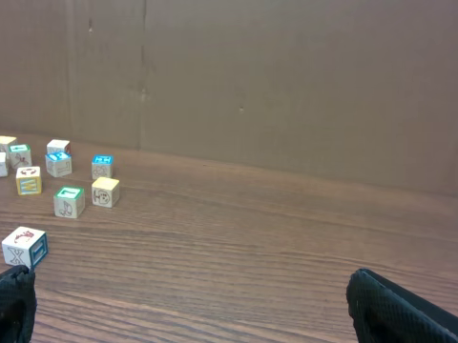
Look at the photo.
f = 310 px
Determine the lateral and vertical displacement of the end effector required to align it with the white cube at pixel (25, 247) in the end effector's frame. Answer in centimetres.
17.9 cm to the left, 13.0 cm down
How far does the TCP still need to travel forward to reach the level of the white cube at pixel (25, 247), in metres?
around 0.179 m
